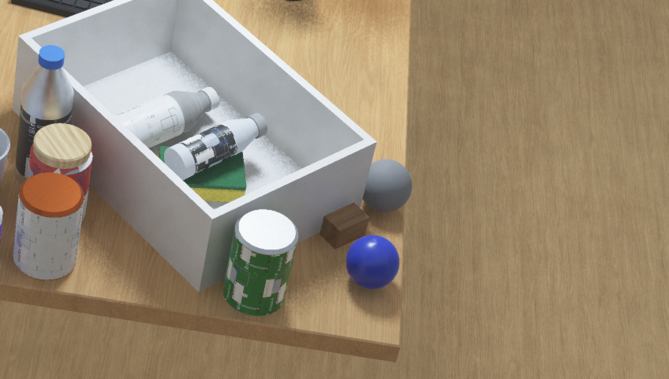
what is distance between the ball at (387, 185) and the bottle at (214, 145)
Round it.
0.2 m.
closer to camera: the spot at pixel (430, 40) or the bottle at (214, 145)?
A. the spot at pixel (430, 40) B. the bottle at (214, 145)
B. the bottle at (214, 145)
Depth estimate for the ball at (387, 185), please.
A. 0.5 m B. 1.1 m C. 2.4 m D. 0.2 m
C. 2.4 m
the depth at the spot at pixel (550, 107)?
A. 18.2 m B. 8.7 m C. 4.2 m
C. 4.2 m
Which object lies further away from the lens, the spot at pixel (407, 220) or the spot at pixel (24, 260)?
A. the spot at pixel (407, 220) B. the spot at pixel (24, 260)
A. the spot at pixel (407, 220)
